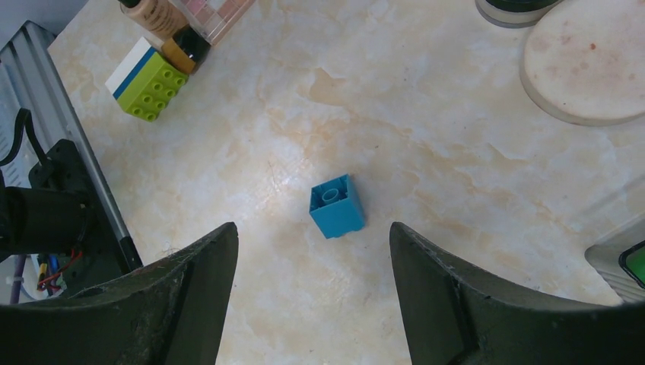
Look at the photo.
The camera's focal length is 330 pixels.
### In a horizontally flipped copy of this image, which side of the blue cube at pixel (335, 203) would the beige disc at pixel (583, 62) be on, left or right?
left

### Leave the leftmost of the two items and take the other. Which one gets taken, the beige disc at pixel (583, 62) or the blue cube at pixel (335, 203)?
the beige disc

